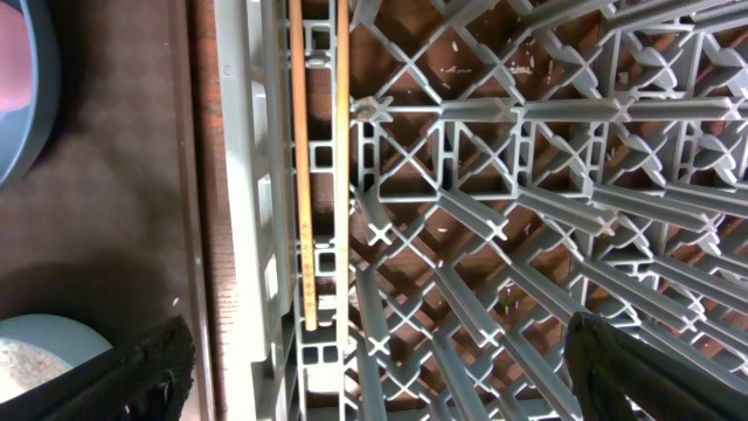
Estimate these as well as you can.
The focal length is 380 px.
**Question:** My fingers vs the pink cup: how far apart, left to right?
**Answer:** 0.192 metres left

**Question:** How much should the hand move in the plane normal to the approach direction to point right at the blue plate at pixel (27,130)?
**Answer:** 0.161 metres left, then 0.032 metres up

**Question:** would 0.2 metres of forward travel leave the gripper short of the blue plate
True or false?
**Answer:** false

